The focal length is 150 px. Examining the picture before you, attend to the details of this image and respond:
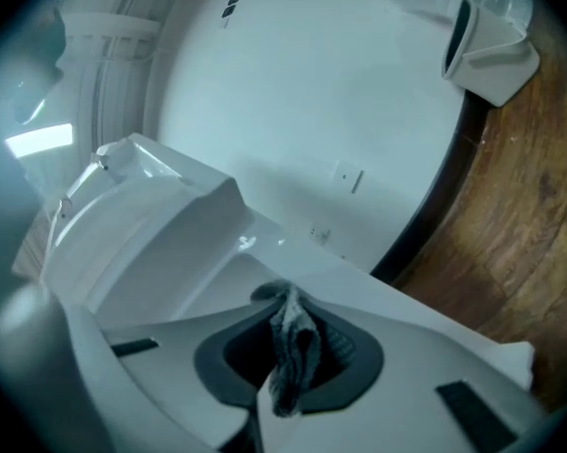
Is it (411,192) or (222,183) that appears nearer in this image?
(222,183)

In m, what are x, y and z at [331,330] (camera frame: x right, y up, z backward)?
(0.024, -0.055, -0.069)

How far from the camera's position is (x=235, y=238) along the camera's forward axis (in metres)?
0.141

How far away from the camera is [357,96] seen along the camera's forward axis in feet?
1.307

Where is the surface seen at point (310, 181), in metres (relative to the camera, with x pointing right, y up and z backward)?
(0.113, 0.189, -0.613)

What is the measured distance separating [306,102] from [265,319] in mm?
704

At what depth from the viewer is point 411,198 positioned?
0.422 metres

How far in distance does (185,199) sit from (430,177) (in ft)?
2.112

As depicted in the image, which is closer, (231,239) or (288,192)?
(231,239)

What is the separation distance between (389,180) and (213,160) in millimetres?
982

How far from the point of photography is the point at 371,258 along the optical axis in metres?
0.581

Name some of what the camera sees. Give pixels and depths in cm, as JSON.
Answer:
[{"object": "bunched grey cloth", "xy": [297, 342], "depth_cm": 8.1}]

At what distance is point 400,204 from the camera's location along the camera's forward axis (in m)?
0.449

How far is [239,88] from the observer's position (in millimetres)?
631

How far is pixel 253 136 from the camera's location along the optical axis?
68.5cm

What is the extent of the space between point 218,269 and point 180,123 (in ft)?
4.886

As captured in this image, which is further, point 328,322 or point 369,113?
point 369,113

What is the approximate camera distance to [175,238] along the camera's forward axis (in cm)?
10.3
